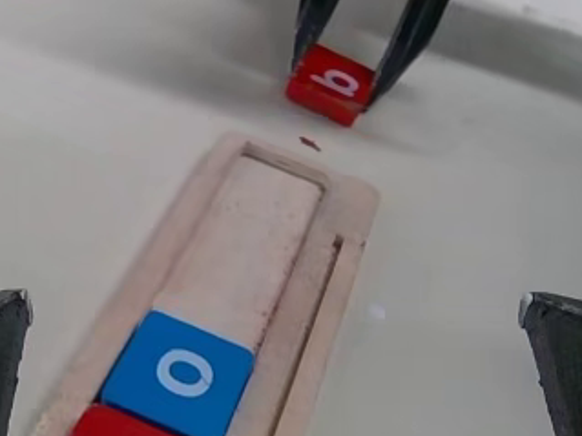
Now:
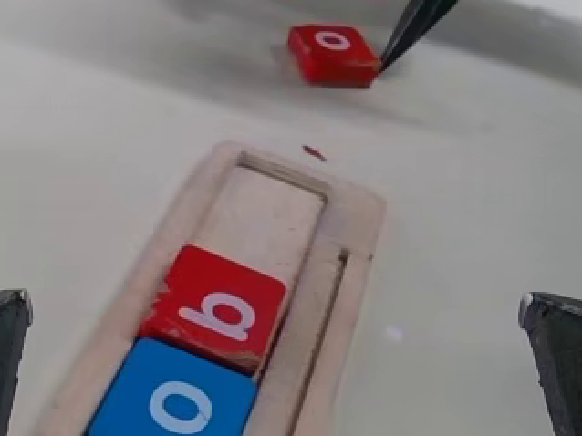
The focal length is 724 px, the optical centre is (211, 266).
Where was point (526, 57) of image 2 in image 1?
[515, 56]
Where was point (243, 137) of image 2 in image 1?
[246, 130]
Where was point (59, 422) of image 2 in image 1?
[74, 384]
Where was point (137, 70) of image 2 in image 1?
[146, 61]
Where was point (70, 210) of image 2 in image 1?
[83, 193]
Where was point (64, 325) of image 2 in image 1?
[78, 298]
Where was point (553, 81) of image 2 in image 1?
[540, 79]
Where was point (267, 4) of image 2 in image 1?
[269, 0]
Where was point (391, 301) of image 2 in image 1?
[378, 283]
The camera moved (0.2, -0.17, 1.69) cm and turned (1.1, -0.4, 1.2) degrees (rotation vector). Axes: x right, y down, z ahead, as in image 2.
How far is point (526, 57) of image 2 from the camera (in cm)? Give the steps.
Match in image 1: (515, 56)
Lens distortion: small
With the camera's turn undone = (515, 56) rotated by (-1.1, 0.4, -1.2) degrees = (515, 64)
Parallax in x = 515 − 526 = -11 px
Pixels from centre = 515 − 211 = 304 px
Depth = (focal length × move right − pixels from centre × move ahead) ÷ parallax = (724 × 0.2 − 304 × 1.69) ÷ (-11) = (144.8 − 513.76) ÷ (-11) = -368.96 ÷ (-11) = 33.5 cm
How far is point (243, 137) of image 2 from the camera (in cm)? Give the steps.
Match in image 1: (246, 130)
Lens distortion: small
With the camera's turn undone = (246, 130) rotated by (-1.1, 0.4, -1.2) degrees = (248, 144)
Parallax in y = 144 − 137 = 7 px, too small to triangulate
Depth by eye ≈ 25.0 cm
